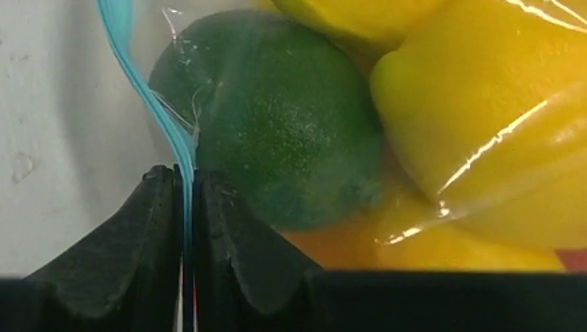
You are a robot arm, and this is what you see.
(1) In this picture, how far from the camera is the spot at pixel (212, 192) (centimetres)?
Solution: 12.2 centimetres
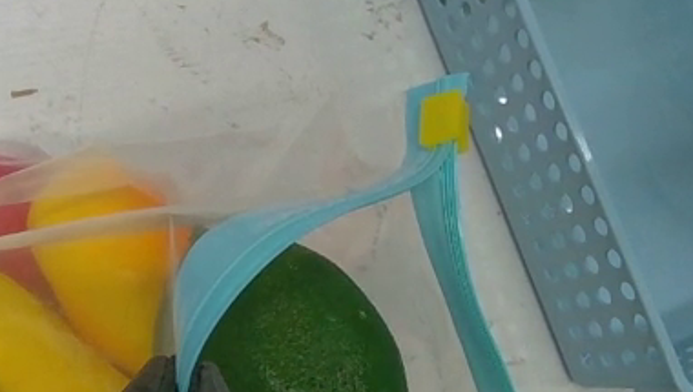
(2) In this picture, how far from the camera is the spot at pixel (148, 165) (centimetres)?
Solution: 37.3 centimetres
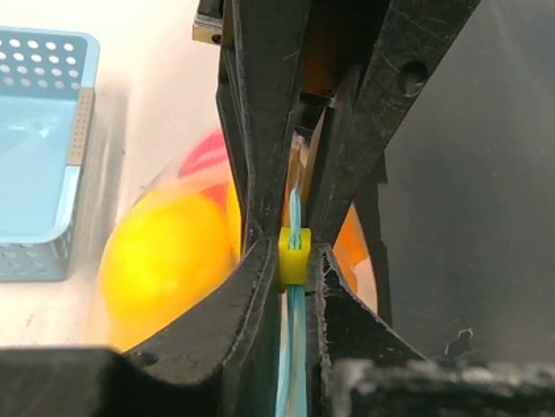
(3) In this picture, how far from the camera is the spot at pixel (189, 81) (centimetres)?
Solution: 60.6 centimetres
